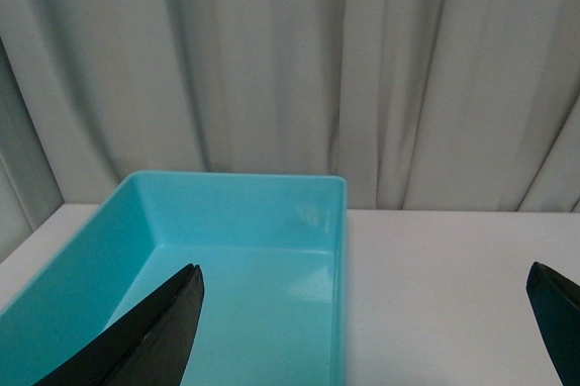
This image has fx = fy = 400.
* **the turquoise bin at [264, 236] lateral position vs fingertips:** Left by 7.8 cm
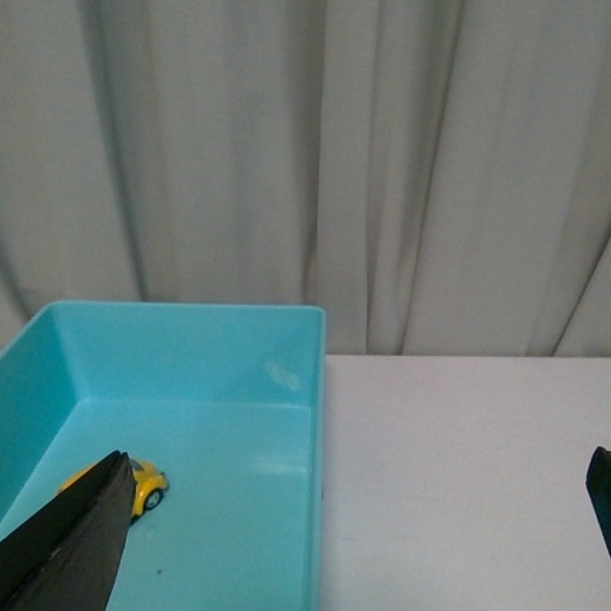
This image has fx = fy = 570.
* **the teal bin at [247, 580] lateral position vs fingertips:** Left by 4.3 cm
